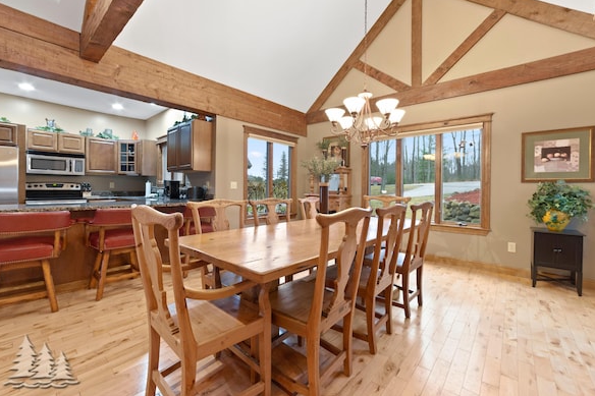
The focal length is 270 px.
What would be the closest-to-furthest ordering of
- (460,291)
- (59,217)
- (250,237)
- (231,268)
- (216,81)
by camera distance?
(231,268) → (250,237) → (59,217) → (460,291) → (216,81)

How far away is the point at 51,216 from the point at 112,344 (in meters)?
1.25

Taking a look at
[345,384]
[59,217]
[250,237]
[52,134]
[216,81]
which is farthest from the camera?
[52,134]

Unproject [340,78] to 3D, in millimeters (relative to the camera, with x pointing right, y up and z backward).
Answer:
(824, 2250, -4939)

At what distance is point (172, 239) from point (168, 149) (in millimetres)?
3908

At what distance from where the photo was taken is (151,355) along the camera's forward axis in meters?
1.43

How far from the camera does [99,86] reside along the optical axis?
9.62 ft

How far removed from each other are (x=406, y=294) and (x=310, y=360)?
4.32 ft

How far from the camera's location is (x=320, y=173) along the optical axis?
4380mm

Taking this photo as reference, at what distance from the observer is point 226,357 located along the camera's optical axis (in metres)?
1.78

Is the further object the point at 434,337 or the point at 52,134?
the point at 52,134

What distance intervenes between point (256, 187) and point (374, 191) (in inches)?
83.2

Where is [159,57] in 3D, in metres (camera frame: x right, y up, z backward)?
(-1.69, 1.73, -3.29)

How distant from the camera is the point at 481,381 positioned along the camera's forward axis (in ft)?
5.17

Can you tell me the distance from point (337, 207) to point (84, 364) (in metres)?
3.66

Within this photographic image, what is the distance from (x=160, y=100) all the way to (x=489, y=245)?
187 inches

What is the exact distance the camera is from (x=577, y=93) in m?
2.94

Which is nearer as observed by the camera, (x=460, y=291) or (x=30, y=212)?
(x=30, y=212)

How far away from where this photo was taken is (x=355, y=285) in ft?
5.10

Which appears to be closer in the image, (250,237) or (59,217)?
(250,237)

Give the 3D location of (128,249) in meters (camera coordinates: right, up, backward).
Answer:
(-1.79, -0.55, -2.91)

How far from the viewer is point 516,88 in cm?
330

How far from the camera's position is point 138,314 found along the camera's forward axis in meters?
2.41
